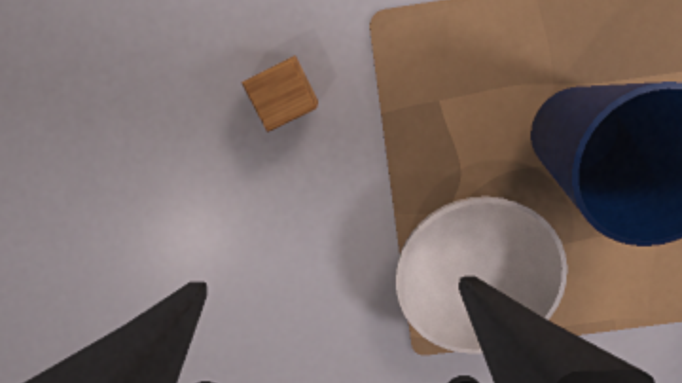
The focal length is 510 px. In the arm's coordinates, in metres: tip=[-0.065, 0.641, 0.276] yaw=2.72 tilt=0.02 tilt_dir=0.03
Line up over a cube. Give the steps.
Cube: at (281, 93)
Spot straight below the gripper: (337, 130)
Offset right in the image ≈ -0.031 m
Offset up in the image ≈ 0.028 m
Image right, in the arm's axes = (cos(yaw), sin(yaw)) = (cos(2.72), sin(2.72)) = (-0.912, 0.409)
Image up, in the arm's axes = (-sin(yaw), cos(yaw)) = (-0.409, -0.912)
Move = offset right * image right + offset up * image up = -0.031 * (-0.912, 0.409) + 0.028 * (-0.409, -0.912) = (0.017, -0.038) m
Target = tip + move = (-0.065, 0.641) + (0.017, -0.038) = (-0.048, 0.603) m
Length of the move = sqrt(0.017^2 + (-0.038)^2) = 0.042 m
Lined up before the move (within 0.02 m)? 0.042 >= 0.02, so no
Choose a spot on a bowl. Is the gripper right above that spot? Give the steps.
Bowl: at (484, 253)
Spot straight below the gripper: (337, 130)
Offset right in the image ≈ 0.095 m
Offset up in the image ≈ -0.081 m
Image right, in the arm's axes = (cos(yaw), sin(yaw)) = (cos(2.72), sin(2.72)) = (-0.912, 0.409)
Image up, in the arm's axes = (-sin(yaw), cos(yaw)) = (-0.409, -0.912)
Move = offset right * image right + offset up * image up = 0.095 * (-0.912, 0.409) + (-0.081) * (-0.409, -0.912) = (-0.054, 0.113) m
Target = tip + move = (-0.065, 0.641) + (-0.054, 0.113) = (-0.119, 0.754) m
Length of the move = sqrt((-0.054)^2 + 0.113^2) = 0.125 m
Lined up (within 0.02 m)? 0.125 >= 0.02, so no
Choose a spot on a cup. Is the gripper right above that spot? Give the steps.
Cup: at (641, 156)
Spot straight below the gripper: (337, 130)
Offset right in the image ≈ 0.173 m
Offset up in the image ≈ -0.010 m
Image right, in the arm's axes = (cos(yaw), sin(yaw)) = (cos(2.72), sin(2.72)) = (-0.912, 0.409)
Image up, in the arm's axes = (-sin(yaw), cos(yaw)) = (-0.409, -0.912)
Move = offset right * image right + offset up * image up = 0.173 * (-0.912, 0.409) + (-0.010) * (-0.409, -0.912) = (-0.154, 0.080) m
Target = tip + move = (-0.065, 0.641) + (-0.154, 0.080) = (-0.219, 0.721) m
Length of the move = sqrt((-0.154)^2 + 0.080^2) = 0.174 m
Lined up (within 0.02 m)? 0.174 >= 0.02, so no
